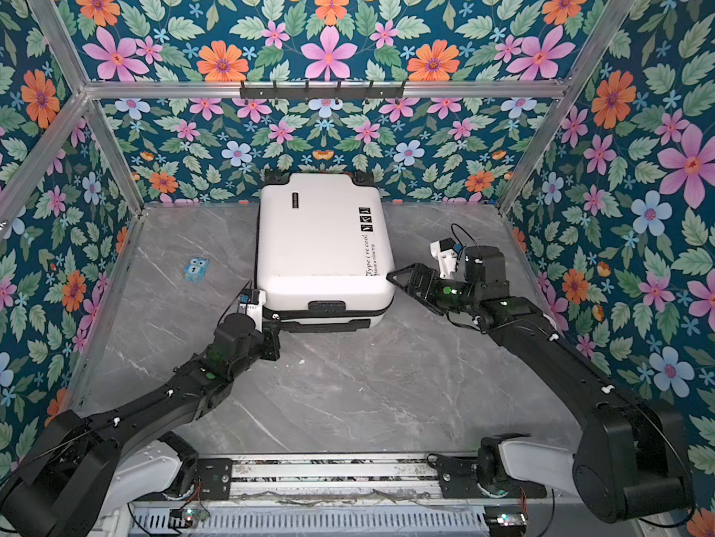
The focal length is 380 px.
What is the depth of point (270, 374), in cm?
88.7
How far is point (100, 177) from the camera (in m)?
1.069
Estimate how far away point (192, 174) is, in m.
1.170
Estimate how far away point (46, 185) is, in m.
0.838
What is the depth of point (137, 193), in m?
1.218
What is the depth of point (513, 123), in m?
1.043
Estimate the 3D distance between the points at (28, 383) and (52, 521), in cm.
48.7
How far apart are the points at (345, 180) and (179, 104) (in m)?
0.472
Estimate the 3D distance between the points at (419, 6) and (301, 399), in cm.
88.3
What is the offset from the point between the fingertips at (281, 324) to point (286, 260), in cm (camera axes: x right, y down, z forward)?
1.3, -14.5, -2.7
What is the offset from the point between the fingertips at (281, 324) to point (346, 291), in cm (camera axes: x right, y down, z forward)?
14.1, -8.1, -4.8
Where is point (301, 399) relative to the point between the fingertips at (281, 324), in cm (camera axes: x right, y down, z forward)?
4.4, 16.4, -0.8
